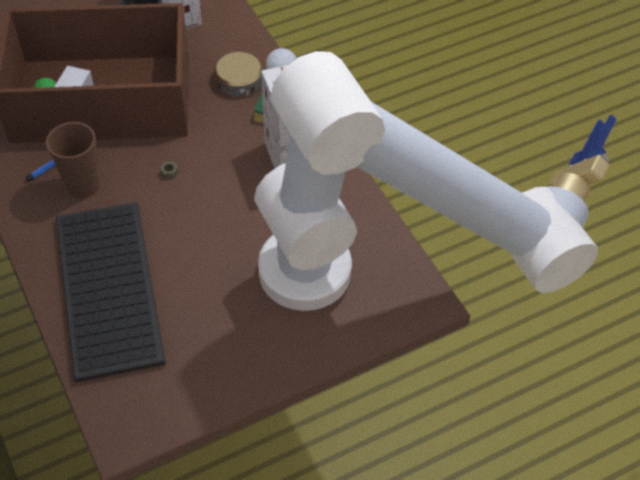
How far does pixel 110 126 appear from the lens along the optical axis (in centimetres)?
173.9

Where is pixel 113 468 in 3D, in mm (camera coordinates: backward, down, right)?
(-1407, 309, -279)

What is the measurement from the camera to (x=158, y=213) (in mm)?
1670

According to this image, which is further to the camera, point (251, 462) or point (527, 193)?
point (251, 462)

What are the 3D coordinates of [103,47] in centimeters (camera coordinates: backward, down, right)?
(-185.2, -34.3, -38.5)

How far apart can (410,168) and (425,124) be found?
1511 millimetres

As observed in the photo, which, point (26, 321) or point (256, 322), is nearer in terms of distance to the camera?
point (256, 322)

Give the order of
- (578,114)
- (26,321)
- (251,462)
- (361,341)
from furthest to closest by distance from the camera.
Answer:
(578,114)
(26,321)
(251,462)
(361,341)

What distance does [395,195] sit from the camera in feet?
8.863

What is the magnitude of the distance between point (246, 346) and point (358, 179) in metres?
0.364

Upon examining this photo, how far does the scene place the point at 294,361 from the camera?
4.955 ft

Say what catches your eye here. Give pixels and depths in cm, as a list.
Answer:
- can [238,74]: 181.1 cm
- keyboard [108,292]: 156.1 cm

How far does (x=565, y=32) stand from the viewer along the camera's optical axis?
308.2 cm

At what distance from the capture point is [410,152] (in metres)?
1.360

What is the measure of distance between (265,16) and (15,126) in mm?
1503

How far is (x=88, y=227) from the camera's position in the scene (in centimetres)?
163.0

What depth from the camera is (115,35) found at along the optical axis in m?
1.832

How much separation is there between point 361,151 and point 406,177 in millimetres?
81
